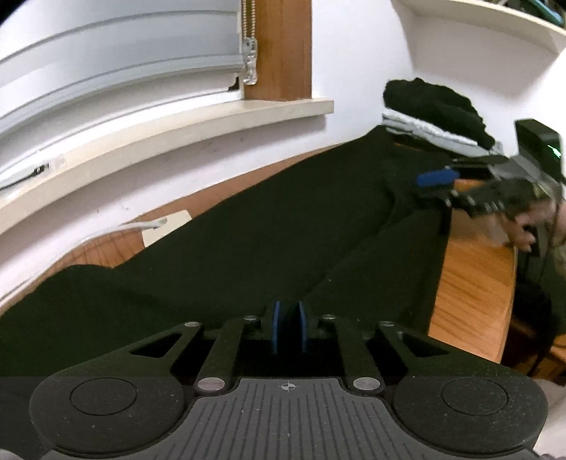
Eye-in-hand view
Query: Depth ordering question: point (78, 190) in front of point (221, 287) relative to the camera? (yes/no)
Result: No
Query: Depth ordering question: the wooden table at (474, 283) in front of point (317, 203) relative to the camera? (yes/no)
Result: Yes
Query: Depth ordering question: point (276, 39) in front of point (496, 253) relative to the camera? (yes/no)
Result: No
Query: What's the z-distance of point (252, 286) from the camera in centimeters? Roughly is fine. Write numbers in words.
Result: Twenty-two centimetres
